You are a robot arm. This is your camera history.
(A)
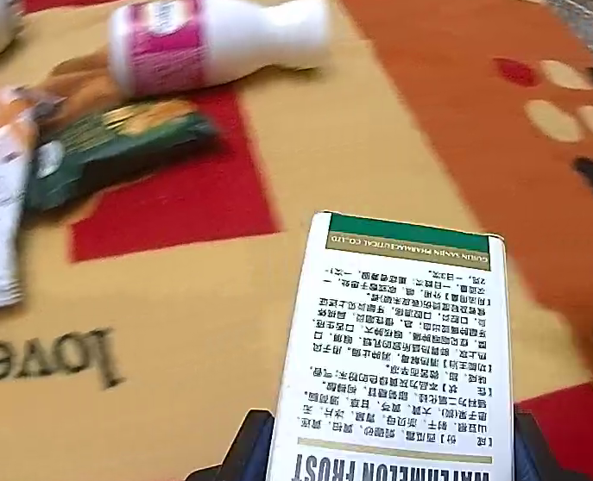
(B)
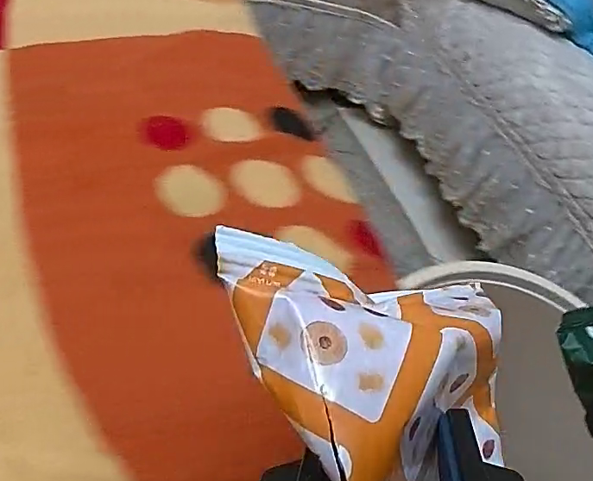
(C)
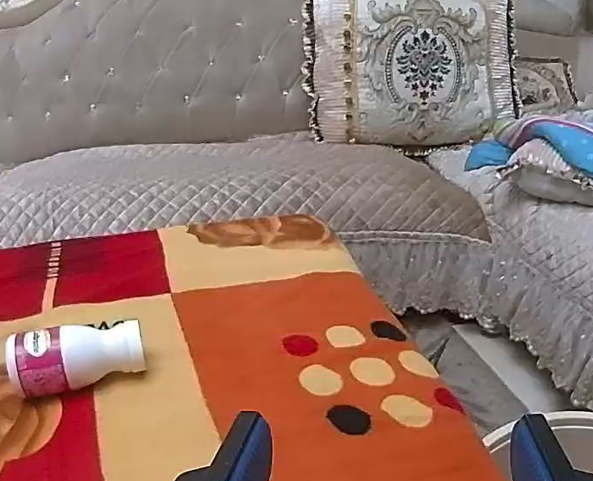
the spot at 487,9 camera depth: 156.4 cm.
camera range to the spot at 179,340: 43.9 cm.
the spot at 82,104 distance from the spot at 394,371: 149.5 cm.
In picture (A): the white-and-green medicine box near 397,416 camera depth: 10.0 cm.
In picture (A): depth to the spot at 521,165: 24.6 cm.
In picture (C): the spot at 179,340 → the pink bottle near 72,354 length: 10.2 cm.
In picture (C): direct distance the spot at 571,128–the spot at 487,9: 70.3 cm.
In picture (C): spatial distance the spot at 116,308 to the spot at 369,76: 123.3 cm.
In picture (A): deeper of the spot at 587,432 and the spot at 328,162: The spot at 328,162.
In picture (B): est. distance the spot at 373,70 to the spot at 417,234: 41.0 cm.
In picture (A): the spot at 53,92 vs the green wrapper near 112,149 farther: The spot at 53,92.
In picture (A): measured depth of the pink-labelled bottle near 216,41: 24.3 cm.
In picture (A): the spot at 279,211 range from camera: 22.0 cm.
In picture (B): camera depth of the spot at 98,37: 34.9 cm.
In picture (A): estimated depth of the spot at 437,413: 10.1 cm.
